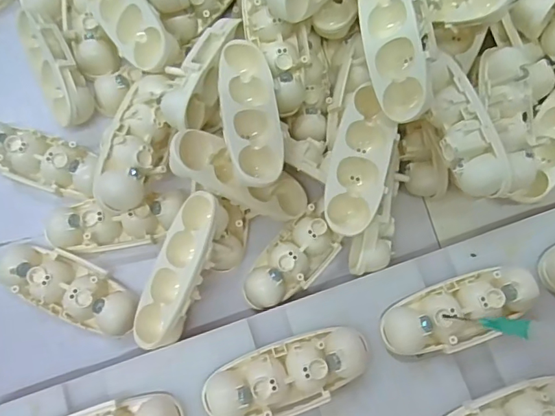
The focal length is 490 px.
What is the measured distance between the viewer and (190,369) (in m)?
0.188

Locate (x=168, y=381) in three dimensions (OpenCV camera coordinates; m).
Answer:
(-0.041, 0.066, 0.188)

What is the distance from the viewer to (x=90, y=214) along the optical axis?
21.0cm

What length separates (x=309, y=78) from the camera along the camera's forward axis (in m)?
0.237

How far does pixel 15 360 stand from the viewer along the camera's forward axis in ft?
0.693

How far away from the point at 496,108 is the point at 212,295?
0.478 ft

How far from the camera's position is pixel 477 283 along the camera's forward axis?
19.2 centimetres

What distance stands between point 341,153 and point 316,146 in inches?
0.77

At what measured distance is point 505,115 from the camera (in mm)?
206

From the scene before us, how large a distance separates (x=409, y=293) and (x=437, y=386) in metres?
0.037

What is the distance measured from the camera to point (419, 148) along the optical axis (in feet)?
0.713

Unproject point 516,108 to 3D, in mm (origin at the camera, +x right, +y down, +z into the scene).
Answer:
(99, -41, 204)

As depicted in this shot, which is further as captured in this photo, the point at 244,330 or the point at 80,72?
the point at 80,72

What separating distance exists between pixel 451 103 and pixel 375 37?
4.1cm

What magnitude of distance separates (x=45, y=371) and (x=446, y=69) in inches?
8.26

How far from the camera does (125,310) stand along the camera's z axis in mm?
203

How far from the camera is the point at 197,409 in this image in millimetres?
186

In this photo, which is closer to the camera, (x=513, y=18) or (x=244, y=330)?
(x=244, y=330)

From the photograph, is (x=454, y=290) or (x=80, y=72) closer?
(x=454, y=290)

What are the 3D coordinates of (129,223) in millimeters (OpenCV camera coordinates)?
(-64, 7, 213)

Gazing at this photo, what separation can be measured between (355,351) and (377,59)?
0.114 meters
